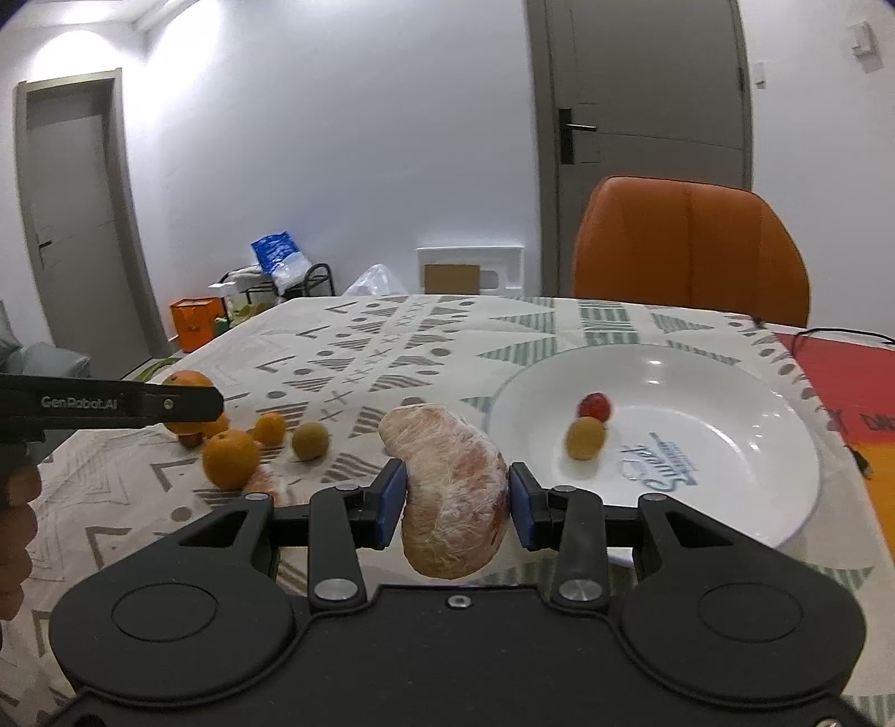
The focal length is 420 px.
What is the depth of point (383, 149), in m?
1.604
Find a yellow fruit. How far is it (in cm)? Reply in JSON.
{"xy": [231, 455], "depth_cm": 23.6}
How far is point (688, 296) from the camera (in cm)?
68.8
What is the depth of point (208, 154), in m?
1.801
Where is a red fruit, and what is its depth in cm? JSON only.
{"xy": [594, 405], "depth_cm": 26.2}
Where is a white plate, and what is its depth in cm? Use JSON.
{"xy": [697, 430], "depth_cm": 25.3}
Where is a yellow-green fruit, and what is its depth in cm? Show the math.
Location: (309, 438)
Opposite edges: (305, 423), (315, 458)
Size in the image = sqrt((315 - 305)^2 + (458 - 423)^2) = 36 px
Actual size: about 2.5 cm
Depth = focal length * actual size / size in the image = 420 * 2.5 / 36 = 29.2 cm
